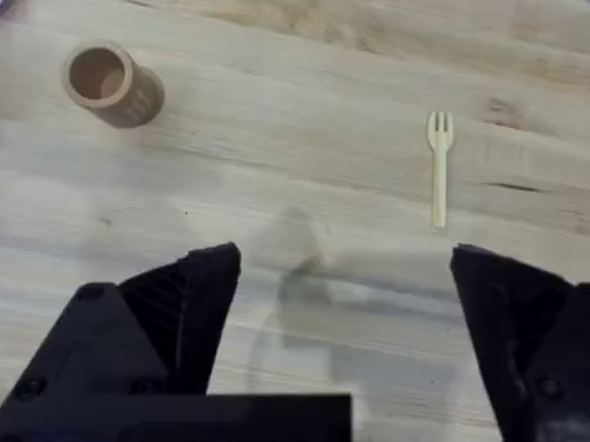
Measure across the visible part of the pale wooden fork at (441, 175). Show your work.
True size ≈ 11.1 cm
Opposite edges: (441, 113), (441, 226)
Apparent size = 226 − 113 = 113 px
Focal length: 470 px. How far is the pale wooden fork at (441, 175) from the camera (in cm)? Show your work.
Depth = focal length × true size / apparent size = 470 × 11.1 / 113 = 46.2 cm
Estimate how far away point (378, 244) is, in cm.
44.3
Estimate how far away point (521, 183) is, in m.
0.458
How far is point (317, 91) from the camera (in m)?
0.450
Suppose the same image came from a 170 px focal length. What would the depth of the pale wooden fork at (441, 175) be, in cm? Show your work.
Depth = focal length × true size / apparent size = 170 × 11.1 / 113 = 16.7 cm
